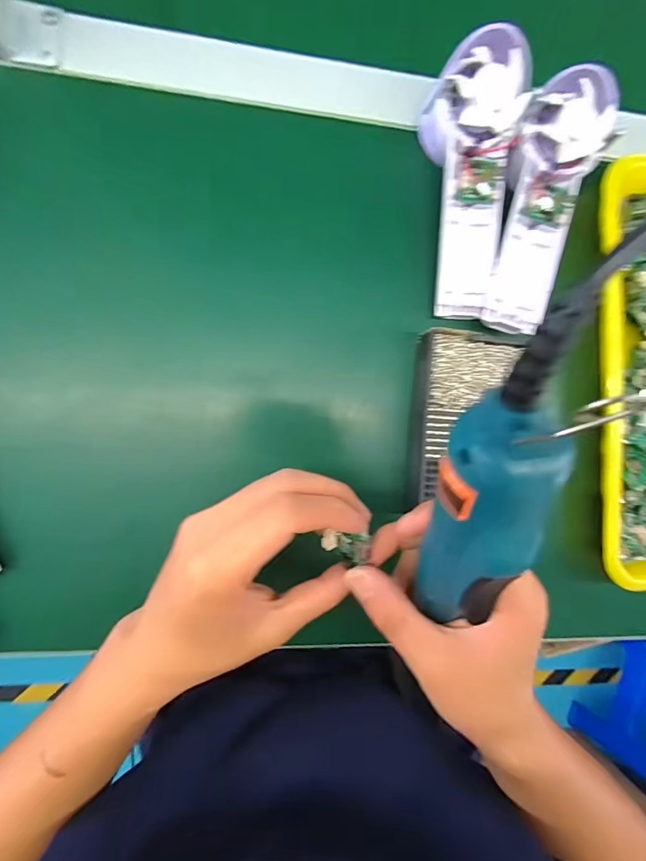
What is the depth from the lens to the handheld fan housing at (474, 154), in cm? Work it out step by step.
Edges: (497, 22), (436, 317)
True span across the view ≈ 21.9 cm
Span in the image = √((497 − 436)² + (317 − 22)²) = 301 px
Focal length ≈ 410 px
Distance from the camera = focal length × true span / span in the image = 410 × 21.9 / 301 = 29.8 cm
